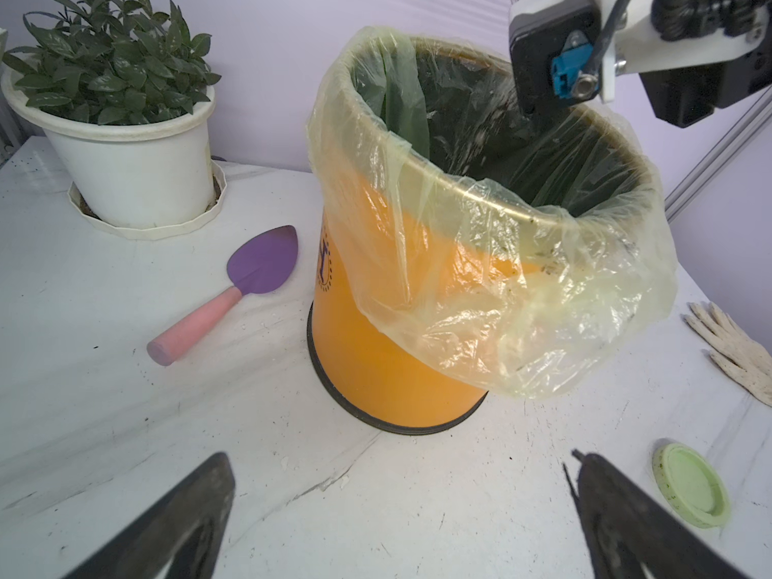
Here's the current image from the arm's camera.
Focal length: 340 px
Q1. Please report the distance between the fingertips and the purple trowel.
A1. 38.0 centimeters.

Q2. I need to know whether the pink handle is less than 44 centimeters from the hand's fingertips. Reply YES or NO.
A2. YES.

